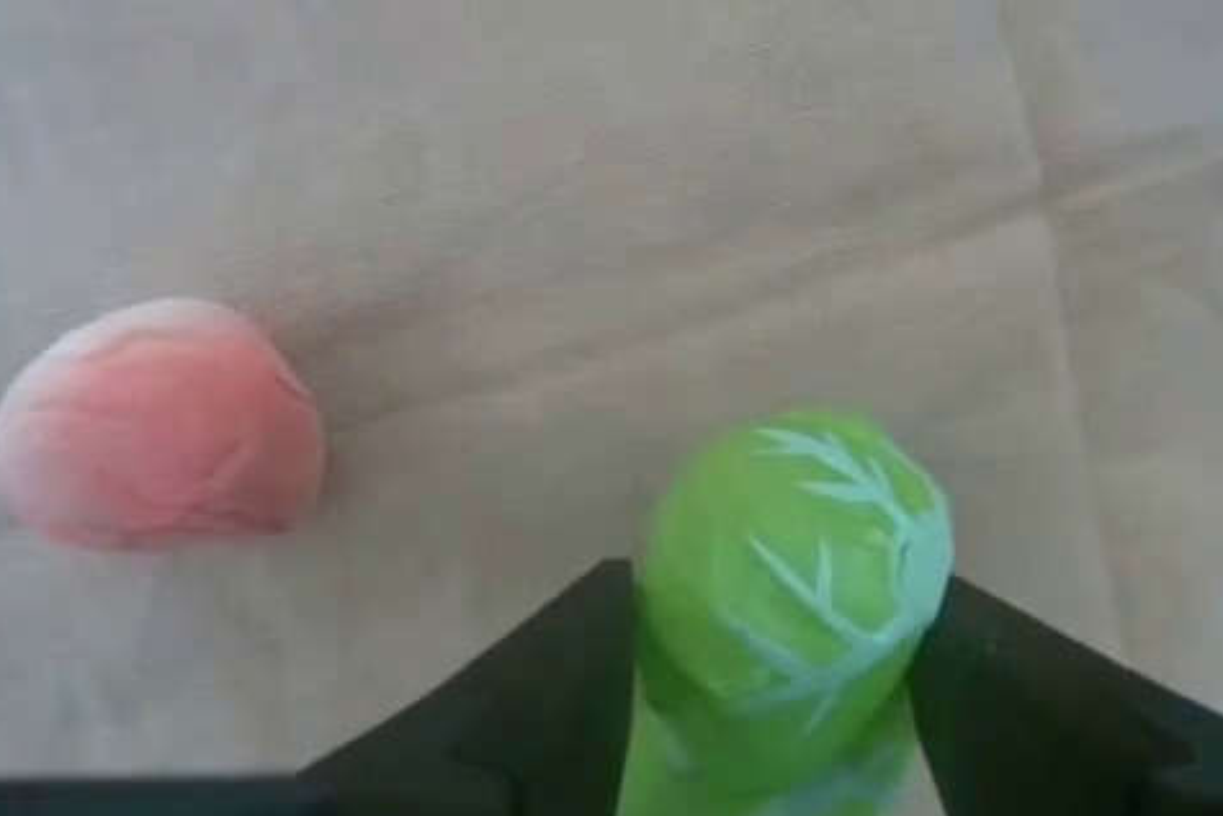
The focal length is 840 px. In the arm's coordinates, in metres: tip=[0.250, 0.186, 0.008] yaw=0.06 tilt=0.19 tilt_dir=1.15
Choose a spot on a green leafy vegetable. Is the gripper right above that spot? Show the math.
Green leafy vegetable: pixel (789, 606)
Where the gripper would land: (787, 606)
Error right in the image ≈ -0.004 m
Error up in the image ≈ 0.006 m
Image right, in the arm's axes = (cos(yaw), sin(yaw)) = (cos(0.06), sin(0.06)) = (0.998, 0.060)
Image up, in the arm's axes = (-sin(yaw), cos(yaw)) = (-0.060, 0.998)
Move = error right × image right + error up × image up = -0.004 × (0.998, 0.060) + 0.006 × (-0.060, 0.998) = (-0.004, 0.006) m
New position = tip + move = (0.250, 0.186) + (-0.004, 0.006) = (0.246, 0.192) m
Distance to move = √((-0.004)² + 0.006²) = 0.007 m
Lined up (within 0.02 m)? 0.007 < 0.02, so yes
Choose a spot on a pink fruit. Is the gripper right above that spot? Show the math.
Pink fruit: pixel (155, 423)
Where the gripper would land: (787, 606)
Error right in the image ≈ -0.071 m
Error up in the image ≈ 0.025 m
Image right, in the arm's axes = (cos(yaw), sin(yaw)) = (cos(0.06), sin(0.06)) = (0.998, 0.060)
Image up, in the arm's axes = (-sin(yaw), cos(yaw)) = (-0.060, 0.998)
Move = error right × image right + error up × image up = -0.071 × (0.998, 0.060) + 0.025 × (-0.060, 0.998) = (-0.072, 0.021) m
New position = tip + move = (0.250, 0.186) + (-0.072, 0.021) = (0.178, 0.207) m
Distance to move = √((-0.072)² + 0.021²) = 0.075 m
Lined up (within 0.02 m)? 0.075 ≥ 0.02, so no
